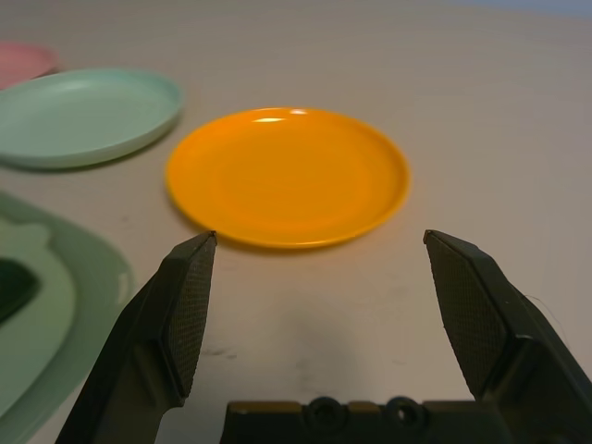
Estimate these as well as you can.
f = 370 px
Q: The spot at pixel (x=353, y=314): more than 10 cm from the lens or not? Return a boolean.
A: True
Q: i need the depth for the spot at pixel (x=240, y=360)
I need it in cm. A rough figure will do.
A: 20 cm
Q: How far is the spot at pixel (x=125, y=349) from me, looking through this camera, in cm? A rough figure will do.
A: 8 cm
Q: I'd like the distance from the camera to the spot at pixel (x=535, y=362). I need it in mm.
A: 75 mm
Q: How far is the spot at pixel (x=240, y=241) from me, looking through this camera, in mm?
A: 250 mm
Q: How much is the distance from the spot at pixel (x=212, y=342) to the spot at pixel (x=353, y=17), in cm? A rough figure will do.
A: 63 cm
